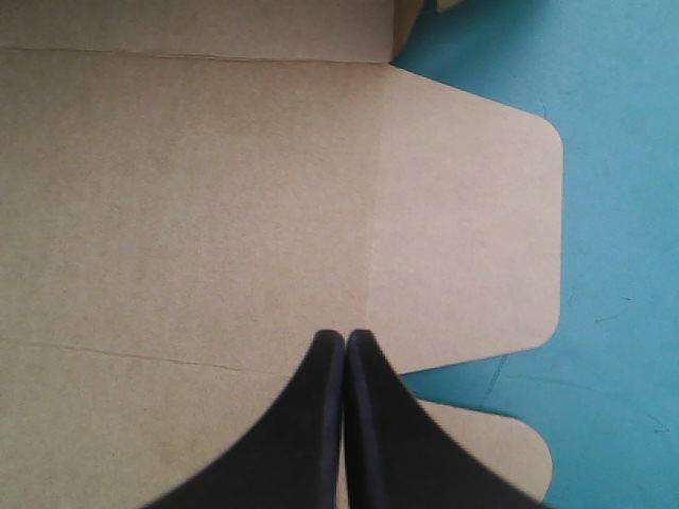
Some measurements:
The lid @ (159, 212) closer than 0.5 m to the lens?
yes
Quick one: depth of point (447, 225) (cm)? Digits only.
28
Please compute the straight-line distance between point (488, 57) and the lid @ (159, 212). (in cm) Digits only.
21
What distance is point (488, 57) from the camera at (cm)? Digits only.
30
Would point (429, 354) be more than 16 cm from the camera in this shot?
yes
